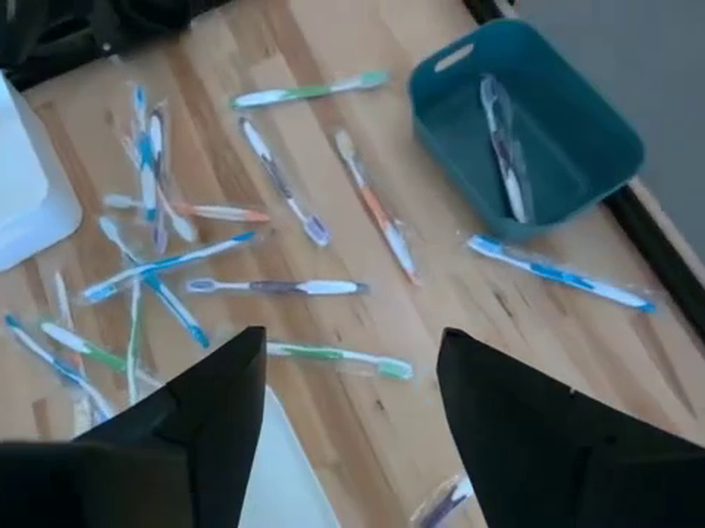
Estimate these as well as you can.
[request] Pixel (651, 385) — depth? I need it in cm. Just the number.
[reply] 46
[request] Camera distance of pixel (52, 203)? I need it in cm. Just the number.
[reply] 46
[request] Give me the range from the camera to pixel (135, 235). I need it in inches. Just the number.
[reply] 20
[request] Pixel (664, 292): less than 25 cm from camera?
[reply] No
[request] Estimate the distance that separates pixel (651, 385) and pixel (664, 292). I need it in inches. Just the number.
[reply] 4
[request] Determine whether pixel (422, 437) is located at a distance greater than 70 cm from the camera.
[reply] No
